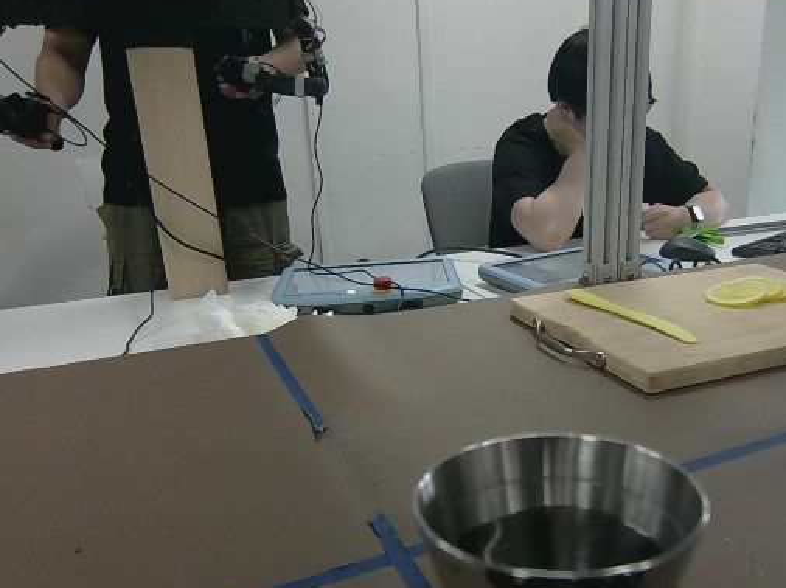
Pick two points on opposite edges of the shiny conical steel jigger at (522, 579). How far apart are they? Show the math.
Physical size ≈ 6.2 cm
Endpoints: (438, 579), (678, 579)
Size in the image = 678 − 438 = 240 px
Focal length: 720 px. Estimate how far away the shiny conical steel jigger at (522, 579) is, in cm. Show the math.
Depth = focal length × physical size / size in the image = 720 × 6.2 / 240 = 18.6 cm
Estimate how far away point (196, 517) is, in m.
0.397
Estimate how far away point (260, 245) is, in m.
1.618
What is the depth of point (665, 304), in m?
0.697
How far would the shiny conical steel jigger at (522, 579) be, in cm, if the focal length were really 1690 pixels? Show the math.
Depth = focal length × physical size / size in the image = 1690 × 6.2 / 240 = 43.7 cm
